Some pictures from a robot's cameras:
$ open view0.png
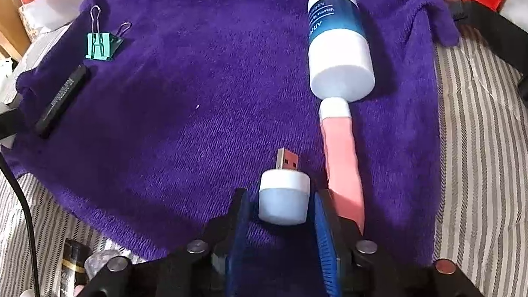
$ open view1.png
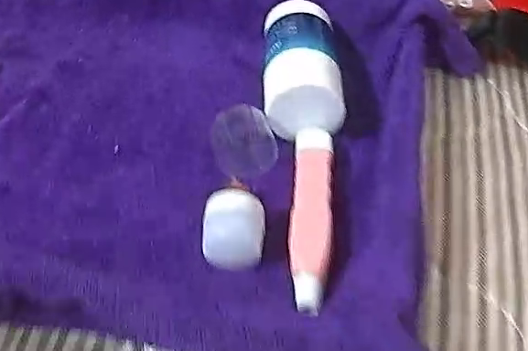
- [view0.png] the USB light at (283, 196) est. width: 0.9 inches
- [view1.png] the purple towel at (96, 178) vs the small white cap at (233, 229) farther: The purple towel
